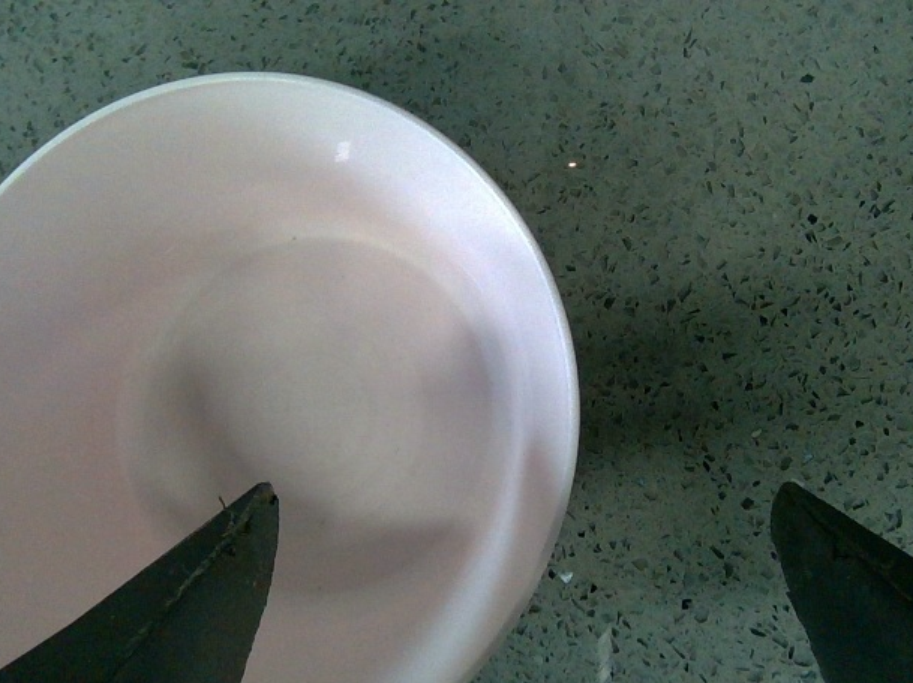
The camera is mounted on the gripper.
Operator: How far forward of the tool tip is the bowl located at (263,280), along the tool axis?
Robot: 5.7 cm.
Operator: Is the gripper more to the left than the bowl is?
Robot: No.
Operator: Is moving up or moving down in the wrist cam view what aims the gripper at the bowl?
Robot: Up.
